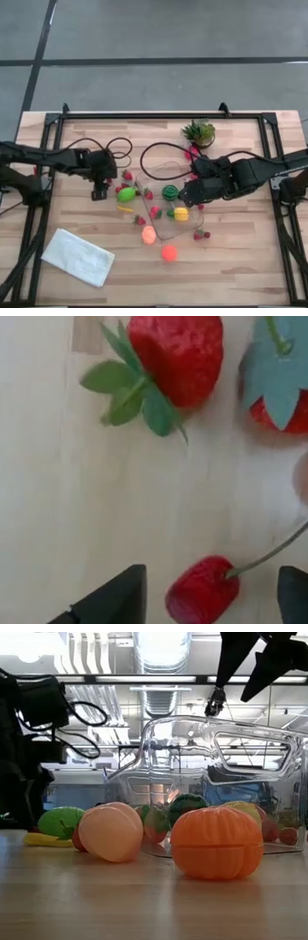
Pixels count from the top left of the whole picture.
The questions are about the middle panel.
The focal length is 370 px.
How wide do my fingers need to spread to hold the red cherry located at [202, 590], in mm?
Roughly 17mm
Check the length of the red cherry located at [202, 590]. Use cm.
Roughly 2.5cm
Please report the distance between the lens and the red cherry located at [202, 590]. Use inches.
Roughly 4.4in
